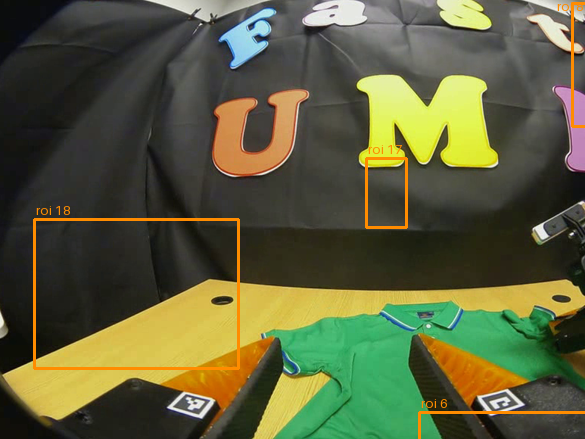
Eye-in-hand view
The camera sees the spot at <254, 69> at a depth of 63.7 centimetres.
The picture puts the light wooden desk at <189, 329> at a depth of 38.3 centimetres.
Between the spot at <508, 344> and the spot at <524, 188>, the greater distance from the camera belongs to the spot at <524, 188>.
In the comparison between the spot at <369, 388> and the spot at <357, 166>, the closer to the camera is the spot at <369, 388>.
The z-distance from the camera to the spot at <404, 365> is 23.7 centimetres.
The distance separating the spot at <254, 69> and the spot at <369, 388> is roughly 90.7 centimetres.
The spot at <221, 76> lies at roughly 67.5 centimetres from the camera.
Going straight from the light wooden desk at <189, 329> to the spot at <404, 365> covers 36.9 centimetres.
